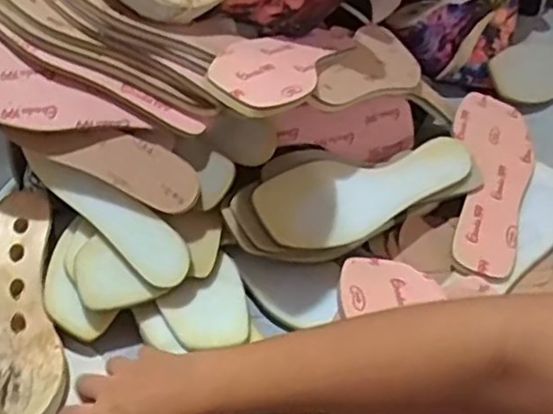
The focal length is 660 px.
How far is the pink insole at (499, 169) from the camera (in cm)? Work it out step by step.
Opposite edges: (494, 98), (492, 278)
Real size: about 19.3 cm
Apparent size = sqrt((494 - 492)^2 + (278 - 98)^2) = 180 px
Depth = focal length * real size / apparent size = 660 * 19.3 / 180 = 70.8 cm
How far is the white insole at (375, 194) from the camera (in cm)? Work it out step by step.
Opposite edges: (254, 208), (471, 167)
Real size: about 22.0 cm
Apparent size = sqrt((471 - 254)^2 + (208 - 167)^2) = 221 px
Depth = focal length * real size / apparent size = 660 * 22.0 / 221 = 65.7 cm
